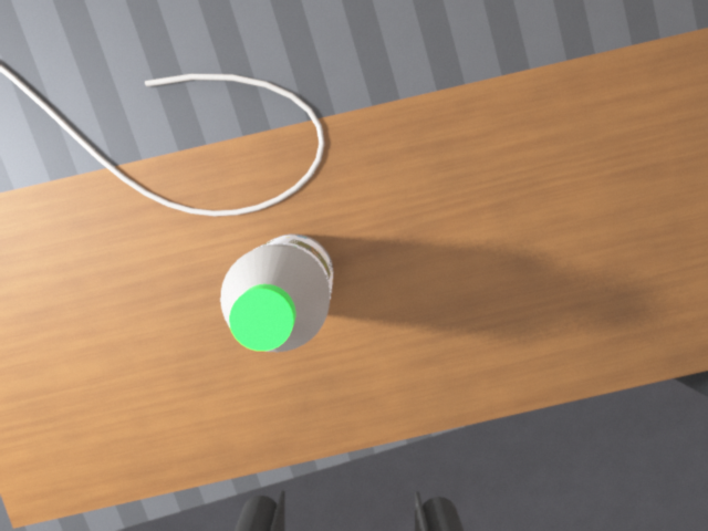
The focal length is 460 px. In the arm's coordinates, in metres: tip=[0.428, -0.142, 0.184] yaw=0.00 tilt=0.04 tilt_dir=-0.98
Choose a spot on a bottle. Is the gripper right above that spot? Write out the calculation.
Bottle: at (276, 293)
Going straight down, the gripper lands at: (345, 291)
Gap right in the picture ~ -0.033 m
Gap up in the picture ~ 0.028 m
Picture right, in the arm's axes = (cos(yaw), sin(yaw)) = (cos(0.00), sin(0.00)) = (1.000, 0.000)
Picture up, in the arm's axes = (-sin(yaw), cos(yaw)) = (0.000, 1.000)
Move = gap right * picture right + gap up * picture up = -0.033 * (1.000, 0.000) + 0.028 * (0.000, 1.000) = (-0.033, 0.028) m
Goal = tip + move = (0.428, -0.142) + (-0.033, 0.028) = (0.395, -0.114) m
Length of the move = sqrt((-0.033)**2 + 0.028**2) = 0.043 m
Lined up (within 0.02 m)? 0.043 >= 0.02, so no
